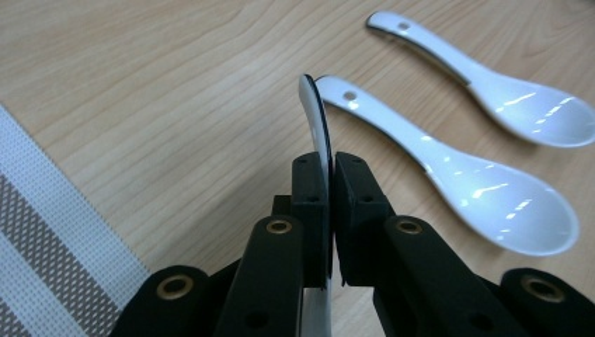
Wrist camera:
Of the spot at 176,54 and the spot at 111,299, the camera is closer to the spot at 111,299.
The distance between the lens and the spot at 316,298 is 3.4 inches.
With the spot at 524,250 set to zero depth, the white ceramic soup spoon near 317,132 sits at -1.2 inches.
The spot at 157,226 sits 4.7 inches from the camera.
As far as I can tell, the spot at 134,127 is 5.2 inches from the camera.
